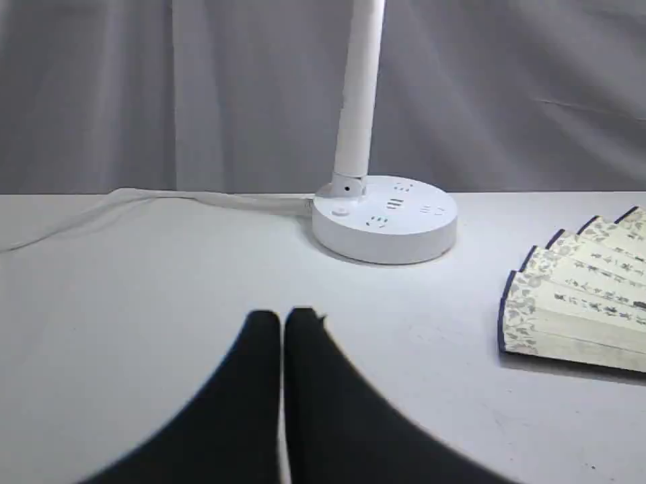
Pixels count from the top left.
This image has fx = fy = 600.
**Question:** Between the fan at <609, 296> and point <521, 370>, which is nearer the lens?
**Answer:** Point <521, 370>.

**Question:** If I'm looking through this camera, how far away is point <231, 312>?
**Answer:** 49.0 cm.

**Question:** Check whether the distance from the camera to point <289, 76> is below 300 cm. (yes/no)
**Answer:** Yes.

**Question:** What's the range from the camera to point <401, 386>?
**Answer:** 42.2 cm.

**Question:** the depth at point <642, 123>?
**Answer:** 155.2 cm.

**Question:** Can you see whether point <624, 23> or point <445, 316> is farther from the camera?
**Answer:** Point <624, 23>.

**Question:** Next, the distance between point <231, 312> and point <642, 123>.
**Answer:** 140.7 cm.

